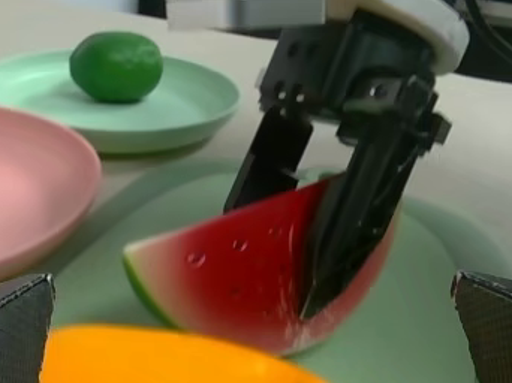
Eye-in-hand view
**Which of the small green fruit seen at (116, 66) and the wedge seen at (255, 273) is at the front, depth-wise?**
the wedge

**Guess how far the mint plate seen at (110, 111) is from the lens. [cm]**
45.0 centimetres

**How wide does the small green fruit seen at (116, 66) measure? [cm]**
7.0 centimetres

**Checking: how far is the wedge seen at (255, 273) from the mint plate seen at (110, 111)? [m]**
0.282 metres

